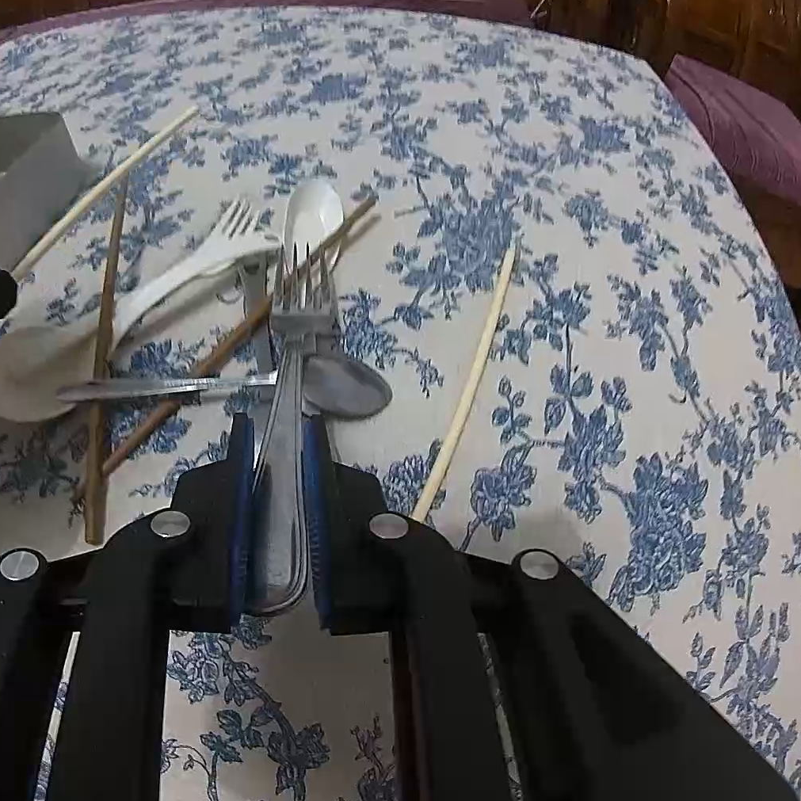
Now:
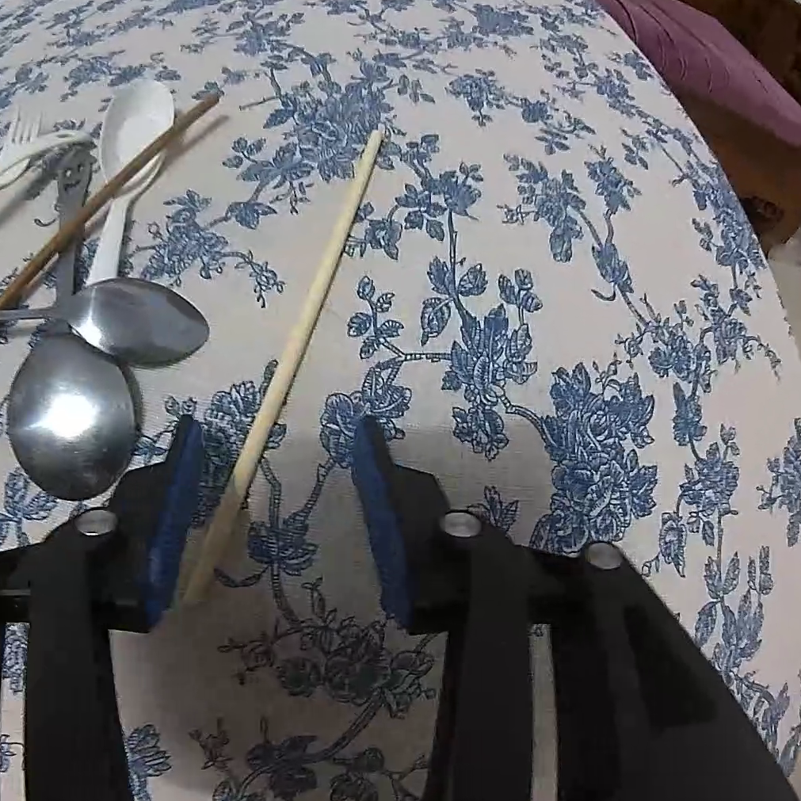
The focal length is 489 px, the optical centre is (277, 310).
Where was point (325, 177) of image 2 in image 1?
[471, 288]
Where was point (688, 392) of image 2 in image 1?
[734, 478]
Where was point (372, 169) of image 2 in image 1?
[508, 284]
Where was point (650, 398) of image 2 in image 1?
[705, 482]
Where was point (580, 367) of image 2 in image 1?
[655, 456]
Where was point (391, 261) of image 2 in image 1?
[523, 366]
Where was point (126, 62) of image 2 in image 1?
[281, 150]
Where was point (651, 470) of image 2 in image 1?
[701, 537]
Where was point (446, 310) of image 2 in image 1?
[562, 407]
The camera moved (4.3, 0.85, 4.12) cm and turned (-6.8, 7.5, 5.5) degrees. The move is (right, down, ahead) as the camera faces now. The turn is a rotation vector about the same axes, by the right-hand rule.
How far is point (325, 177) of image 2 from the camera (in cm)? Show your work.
Same point in image 1: (471, 288)
Lens distortion: too large to triangulate
Estimated depth ≈ 19.5 cm
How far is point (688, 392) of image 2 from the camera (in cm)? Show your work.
Same point in image 1: (734, 478)
Lens distortion: too large to triangulate
Estimated depth ≈ 13.1 cm
